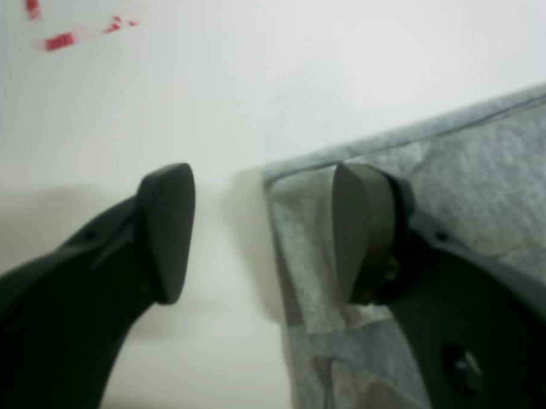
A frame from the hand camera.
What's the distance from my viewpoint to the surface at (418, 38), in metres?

0.158

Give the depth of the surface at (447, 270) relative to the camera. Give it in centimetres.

7.1

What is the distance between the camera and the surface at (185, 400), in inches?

8.1

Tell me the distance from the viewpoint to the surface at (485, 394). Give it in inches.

2.5

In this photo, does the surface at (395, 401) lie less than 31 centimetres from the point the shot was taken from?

Yes.

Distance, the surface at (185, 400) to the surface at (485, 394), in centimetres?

19.2

